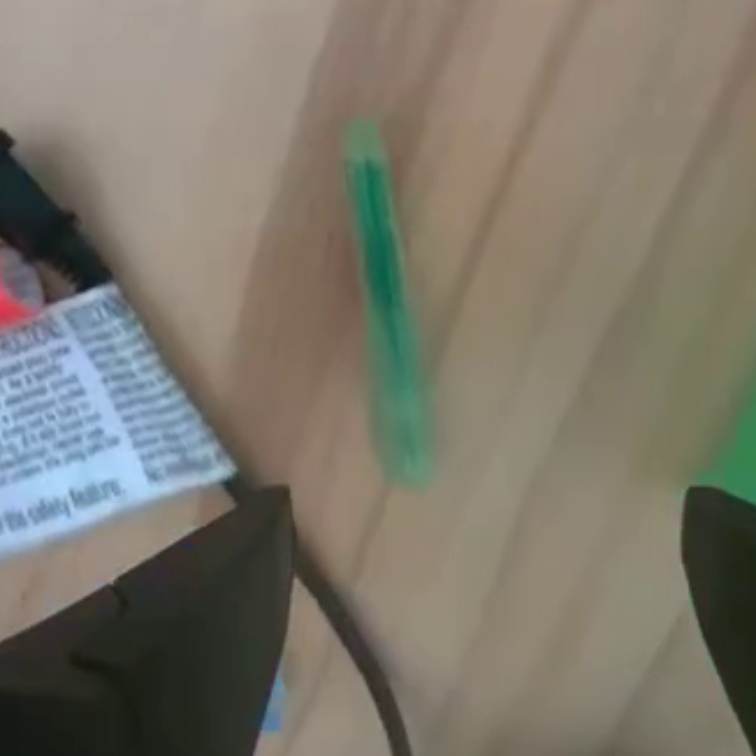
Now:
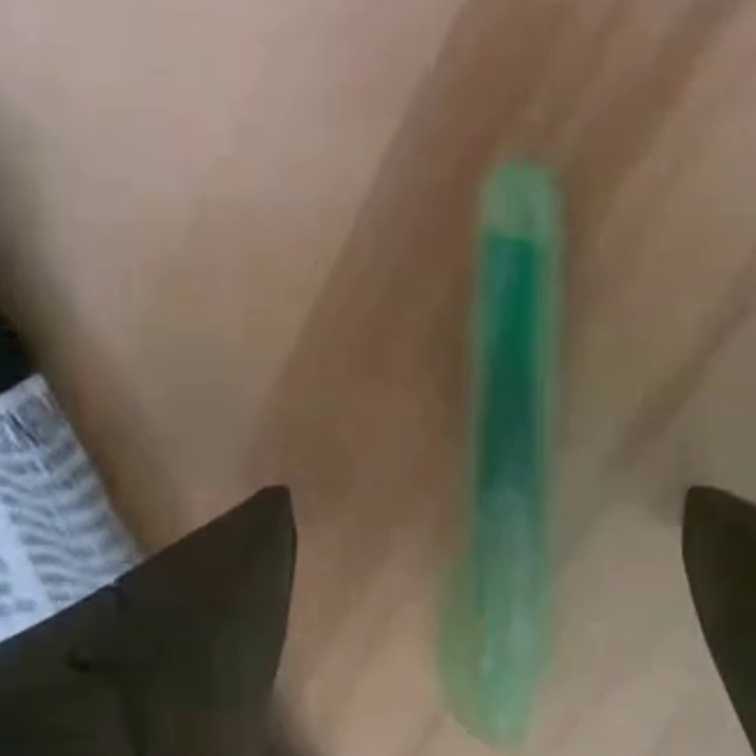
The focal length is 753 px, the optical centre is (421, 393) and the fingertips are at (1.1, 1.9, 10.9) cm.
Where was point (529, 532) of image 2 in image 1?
[408, 340]
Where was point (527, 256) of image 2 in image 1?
[372, 171]
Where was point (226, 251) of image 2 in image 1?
[213, 197]
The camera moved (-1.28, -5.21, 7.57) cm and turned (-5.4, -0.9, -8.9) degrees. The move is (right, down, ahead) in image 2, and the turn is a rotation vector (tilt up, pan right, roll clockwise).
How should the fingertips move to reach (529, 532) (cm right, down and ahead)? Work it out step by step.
In image 1: (408, 340)
Lens distortion: small
Corrected for the turn = (408, 340) rotated by (5.4, 0.9, 8.9) degrees = (434, 268)
Disparity in y = 268 - 532 = -264 px
Pixels from centre = 268 - 393 = -125 px
Depth = (focal length * move down - pixels from centre * move ahead) / disparity = (753 * (-5.21) - (-125) * 7.57) / (-264) = (-3923.13 - (-946.25)) / (-264) = -2976.88 / (-264) = 11.3 cm
Right of the camera = (x - centre x) * depth / focal length = (529 - 421) * 11.3 / 753 = 1.6 cm
Down from the camera = (y - centre y) * depth / focal length = (532 - 393) * 11.3 / 753 = 2.1 cm
Offset = (right, down, depth) - fingertips = (1.6, 2.1, 11.3) - (1.1, 1.9, 10.9) = (0.5, 0.2, 0.4) cm
Would the fingertips close on that exact spot? yes
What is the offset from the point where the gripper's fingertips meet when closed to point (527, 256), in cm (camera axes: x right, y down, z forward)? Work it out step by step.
In image 1: (372, 171)
Lens distortion: small
Corrected for the turn = (372, 171) rotated by (5.4, 0.9, 8.9) degrees = (424, 88)
Disparity in y = 88 - 256 = -168 px
Pixels from centre = 88 - 393 = -305 px
Depth = (focal length * move down - pixels from centre * move ahead) / disparity = (753 * (-5.21) - (-305) * 7.57) / (-168) = (-3923.13 - (-2308.85)) / (-168) = -1614.28 / (-168) = 9.6 cm
Right of the camera = (x - centre x) * depth / focal length = (527 - 421) * 9.6 / 753 = 1.4 cm
Down from the camera = (y - centre y) * depth / focal length = (256 - 393) * 9.6 / 753 = -1.7 cm
Offset = (right, down, depth) - fingertips = (1.4, -1.7, 9.6) - (1.1, 1.9, 10.9) = (0.3, -3.6, -1.3) cm
Would the fingertips close on that exact spot? no
